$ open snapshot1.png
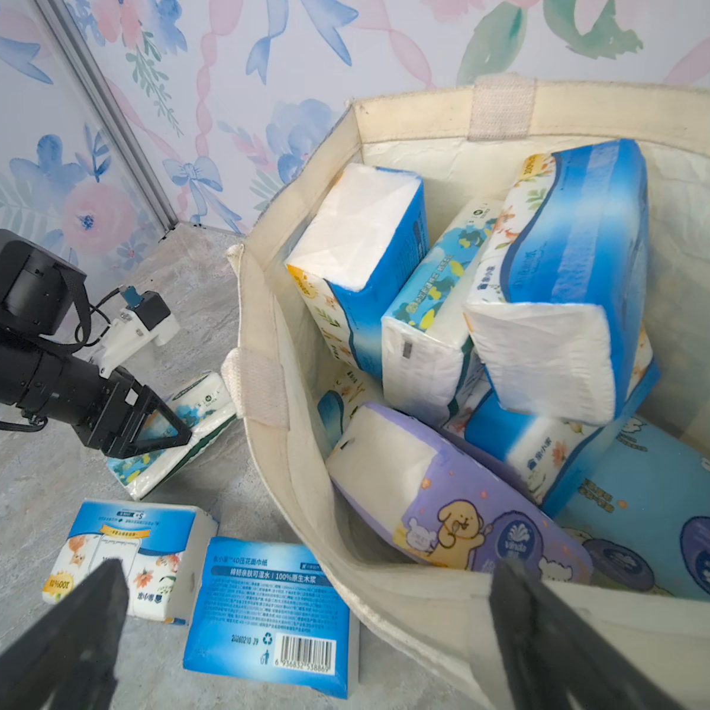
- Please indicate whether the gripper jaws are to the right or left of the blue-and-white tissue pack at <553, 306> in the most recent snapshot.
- left
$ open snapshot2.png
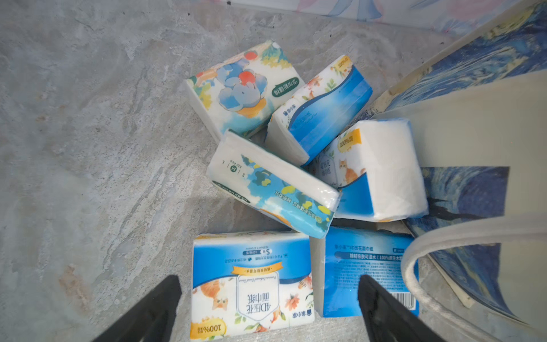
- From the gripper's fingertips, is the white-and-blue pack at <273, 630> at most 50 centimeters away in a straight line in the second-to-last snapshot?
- yes
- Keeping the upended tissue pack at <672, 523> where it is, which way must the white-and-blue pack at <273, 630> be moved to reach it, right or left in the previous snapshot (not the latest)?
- right
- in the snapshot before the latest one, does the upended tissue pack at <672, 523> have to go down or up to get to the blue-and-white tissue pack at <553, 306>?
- up
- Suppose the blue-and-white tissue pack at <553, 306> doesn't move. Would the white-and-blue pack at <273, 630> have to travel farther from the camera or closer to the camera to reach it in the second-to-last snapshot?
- closer
